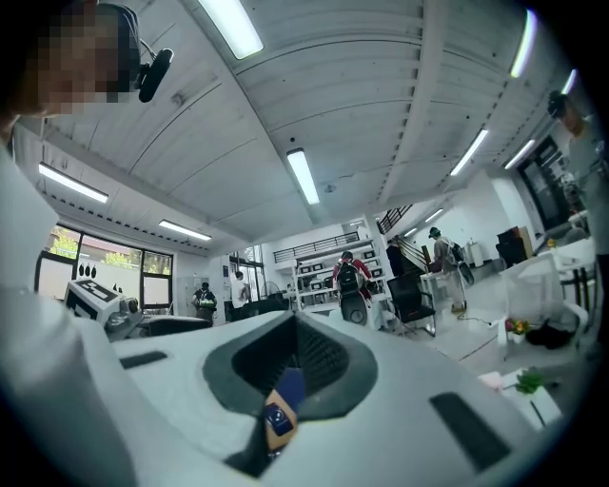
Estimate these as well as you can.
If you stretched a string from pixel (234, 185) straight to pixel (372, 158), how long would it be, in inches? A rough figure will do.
The distance is about 91 in.

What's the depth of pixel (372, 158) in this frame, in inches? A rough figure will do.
Depth: 79 in.

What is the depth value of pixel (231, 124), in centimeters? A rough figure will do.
121 cm.

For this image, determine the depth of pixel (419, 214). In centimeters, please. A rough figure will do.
The camera is 395 cm from pixel (419, 214).

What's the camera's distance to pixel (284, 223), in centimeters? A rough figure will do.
Roughly 368 cm.

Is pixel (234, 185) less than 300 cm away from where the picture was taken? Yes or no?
yes

